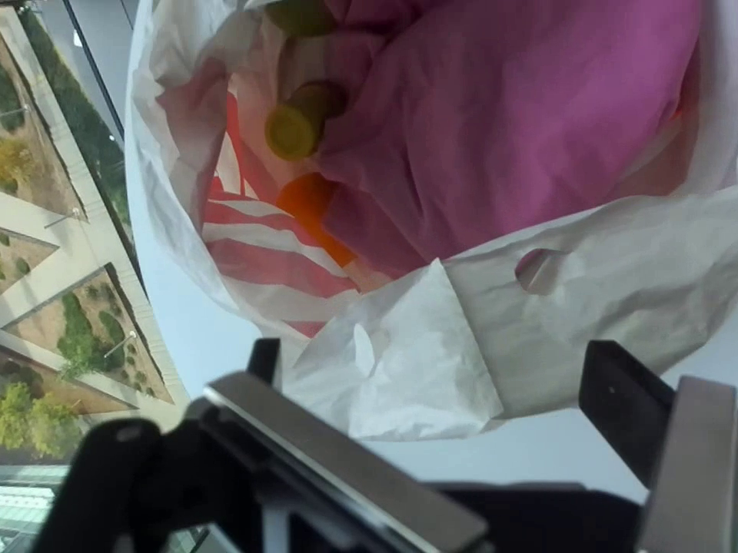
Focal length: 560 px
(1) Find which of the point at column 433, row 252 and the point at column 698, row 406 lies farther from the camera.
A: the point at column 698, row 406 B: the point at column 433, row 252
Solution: B
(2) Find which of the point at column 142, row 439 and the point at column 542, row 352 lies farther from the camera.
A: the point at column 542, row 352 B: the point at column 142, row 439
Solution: A
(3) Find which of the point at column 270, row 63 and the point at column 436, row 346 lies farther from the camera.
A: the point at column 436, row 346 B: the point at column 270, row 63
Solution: B
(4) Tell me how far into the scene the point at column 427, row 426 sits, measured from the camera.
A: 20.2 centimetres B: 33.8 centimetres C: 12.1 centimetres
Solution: A
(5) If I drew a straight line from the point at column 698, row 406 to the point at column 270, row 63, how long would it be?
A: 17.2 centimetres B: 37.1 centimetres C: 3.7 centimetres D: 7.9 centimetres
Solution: B
